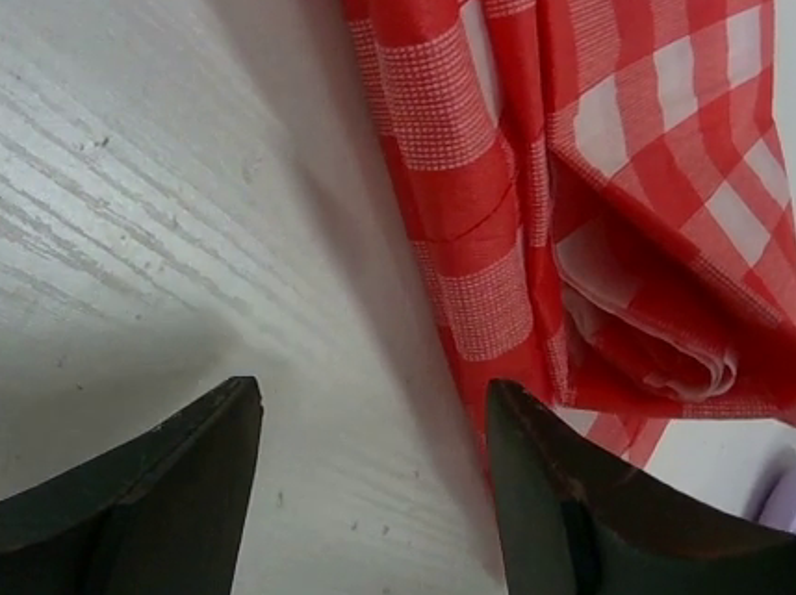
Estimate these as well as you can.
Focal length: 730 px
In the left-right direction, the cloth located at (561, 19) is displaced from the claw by 4.4 centimeters to the right.
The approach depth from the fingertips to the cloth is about 9.0 centimeters.
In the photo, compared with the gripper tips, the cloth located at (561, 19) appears higher.
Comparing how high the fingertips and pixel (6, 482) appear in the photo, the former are higher.
